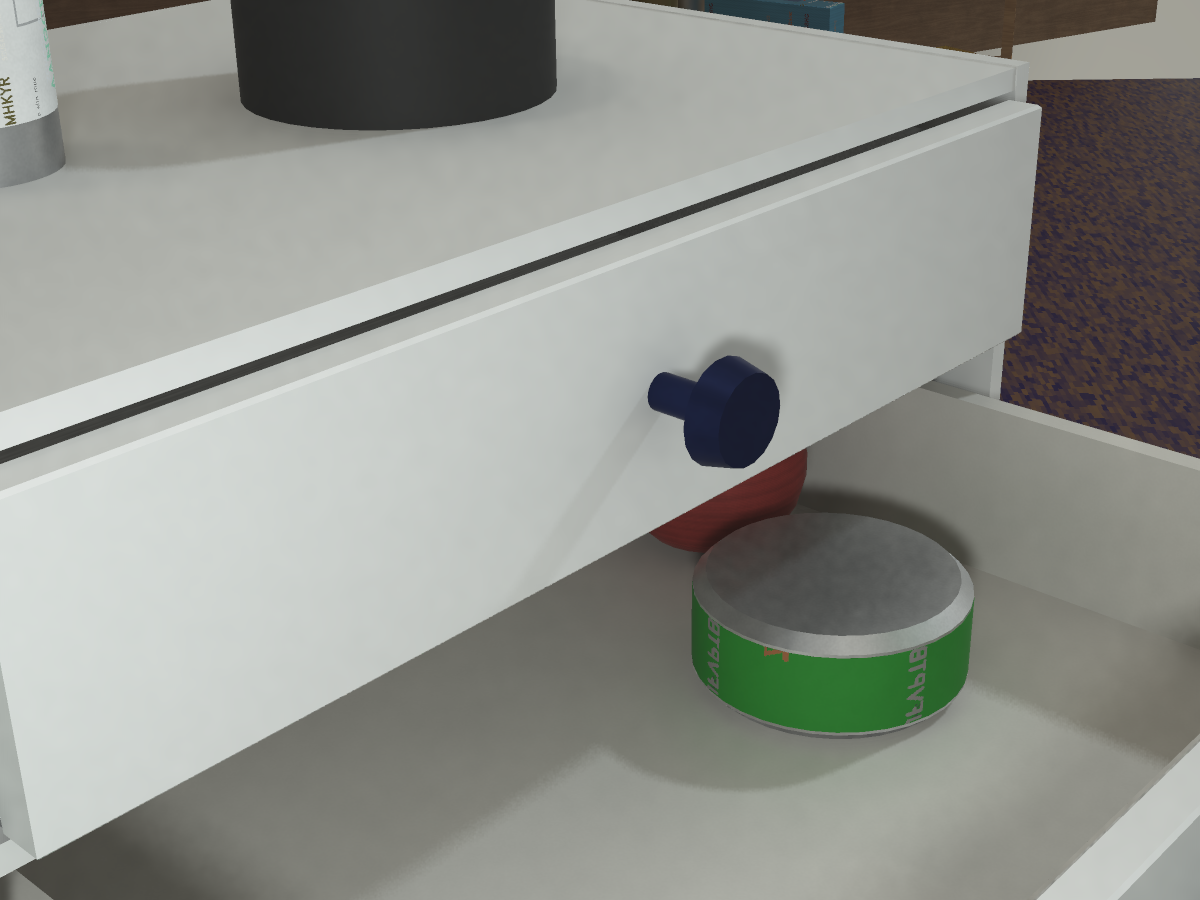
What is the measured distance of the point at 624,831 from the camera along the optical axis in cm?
47.2

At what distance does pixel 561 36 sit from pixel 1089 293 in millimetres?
3105

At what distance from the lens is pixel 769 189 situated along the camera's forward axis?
461 mm

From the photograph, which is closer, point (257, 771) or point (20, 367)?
point (20, 367)

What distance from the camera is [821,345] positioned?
48.3 centimetres

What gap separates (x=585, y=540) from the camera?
428mm

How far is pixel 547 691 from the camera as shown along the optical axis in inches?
21.08

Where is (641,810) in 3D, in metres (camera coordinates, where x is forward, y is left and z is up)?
(0.480, -0.011, -0.099)

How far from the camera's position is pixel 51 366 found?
330 millimetres

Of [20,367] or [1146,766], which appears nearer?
[20,367]

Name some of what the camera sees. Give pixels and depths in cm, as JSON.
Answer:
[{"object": "can", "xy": [831, 625], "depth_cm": 50.0}]

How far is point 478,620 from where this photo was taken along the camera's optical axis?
406mm

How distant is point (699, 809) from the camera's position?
0.480 m

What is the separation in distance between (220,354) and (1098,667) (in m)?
0.316

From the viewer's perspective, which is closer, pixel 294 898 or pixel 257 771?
pixel 294 898

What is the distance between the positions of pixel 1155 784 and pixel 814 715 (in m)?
0.149

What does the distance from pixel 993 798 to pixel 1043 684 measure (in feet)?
0.208

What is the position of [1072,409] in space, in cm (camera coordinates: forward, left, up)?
(300.7, -81.4, 7.0)
